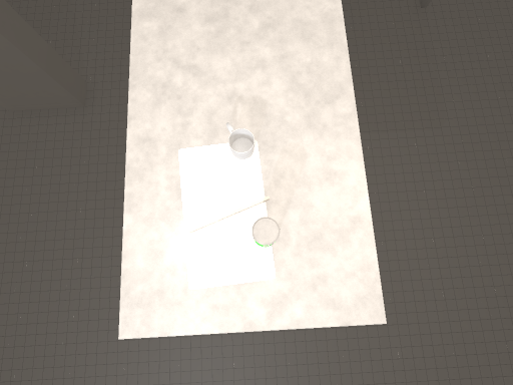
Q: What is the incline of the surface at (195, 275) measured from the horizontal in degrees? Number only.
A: 0
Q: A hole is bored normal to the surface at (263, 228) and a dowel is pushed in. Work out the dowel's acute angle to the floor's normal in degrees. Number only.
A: 0
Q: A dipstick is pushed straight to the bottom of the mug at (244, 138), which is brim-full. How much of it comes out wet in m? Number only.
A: 0.057
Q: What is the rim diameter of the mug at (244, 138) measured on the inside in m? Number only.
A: 0.068
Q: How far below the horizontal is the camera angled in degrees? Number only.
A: 78
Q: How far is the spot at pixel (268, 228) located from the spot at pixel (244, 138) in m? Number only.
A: 0.300
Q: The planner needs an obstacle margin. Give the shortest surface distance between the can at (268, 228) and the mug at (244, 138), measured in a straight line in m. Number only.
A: 0.187
